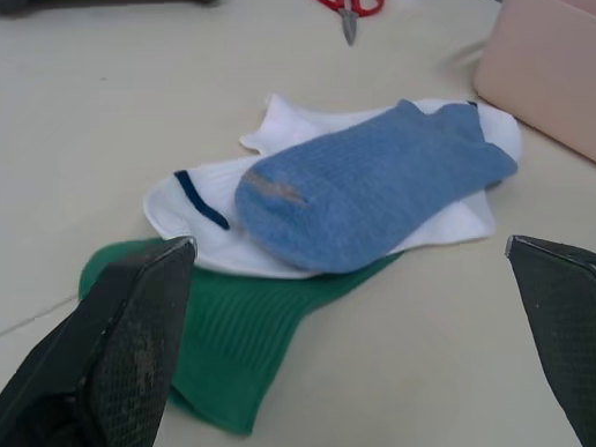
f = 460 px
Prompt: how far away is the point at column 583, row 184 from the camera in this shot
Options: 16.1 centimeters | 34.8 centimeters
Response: 34.8 centimeters

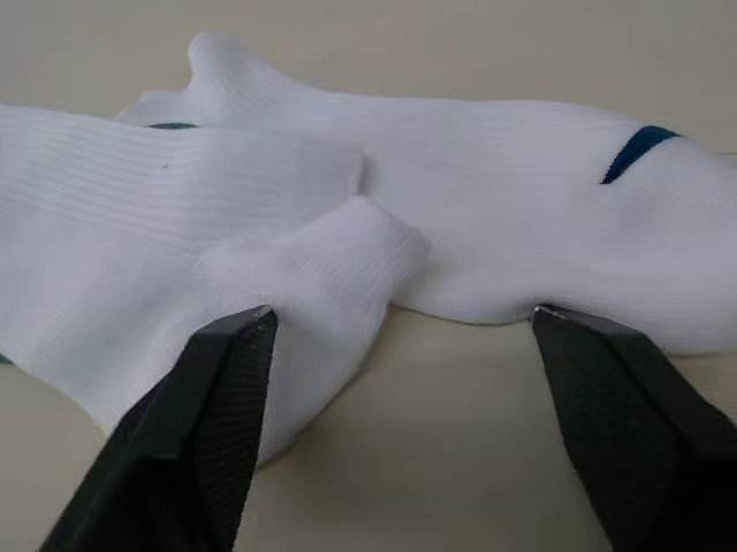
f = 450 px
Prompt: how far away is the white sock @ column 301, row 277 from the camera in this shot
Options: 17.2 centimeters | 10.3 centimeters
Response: 10.3 centimeters

